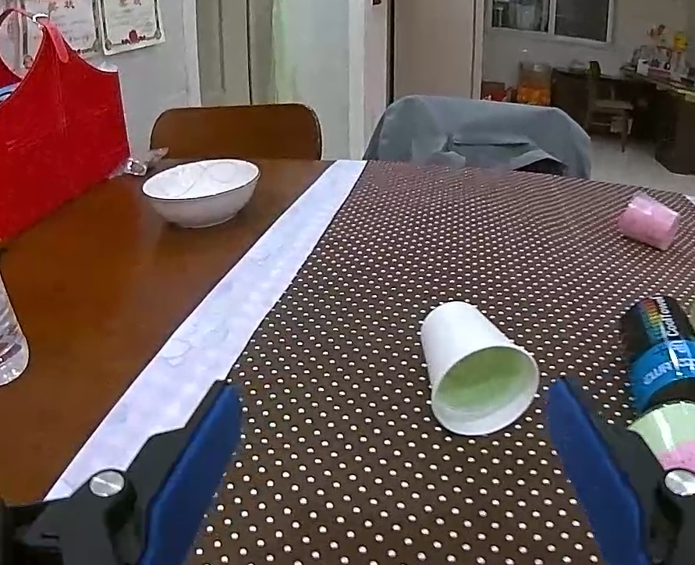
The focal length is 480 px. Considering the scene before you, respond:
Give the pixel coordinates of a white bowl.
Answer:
(200, 190)

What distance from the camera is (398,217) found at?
24.88 inches

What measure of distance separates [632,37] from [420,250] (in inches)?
200.40

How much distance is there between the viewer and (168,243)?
58.7 cm

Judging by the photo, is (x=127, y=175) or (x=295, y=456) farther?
(x=127, y=175)

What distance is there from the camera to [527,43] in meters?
4.276

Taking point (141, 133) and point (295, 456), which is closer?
point (295, 456)

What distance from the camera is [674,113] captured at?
10.226 feet

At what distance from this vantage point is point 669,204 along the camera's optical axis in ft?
2.233

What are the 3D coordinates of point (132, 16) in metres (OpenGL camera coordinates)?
(-0.613, 0.716, -1.084)

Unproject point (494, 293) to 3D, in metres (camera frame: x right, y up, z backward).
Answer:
(0.147, -0.012, -0.466)

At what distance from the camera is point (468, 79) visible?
3540mm

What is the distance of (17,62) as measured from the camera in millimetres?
749

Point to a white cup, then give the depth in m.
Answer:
[477,370], 0.312 m

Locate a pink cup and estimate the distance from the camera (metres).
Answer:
(649, 221), 0.523 metres

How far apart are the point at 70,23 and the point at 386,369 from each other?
1.079m

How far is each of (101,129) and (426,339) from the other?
783 millimetres

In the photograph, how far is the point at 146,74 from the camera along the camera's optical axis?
3.996ft

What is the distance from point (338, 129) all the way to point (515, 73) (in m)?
3.037

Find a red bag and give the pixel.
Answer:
(37, 127)

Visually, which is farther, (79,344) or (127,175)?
(127,175)
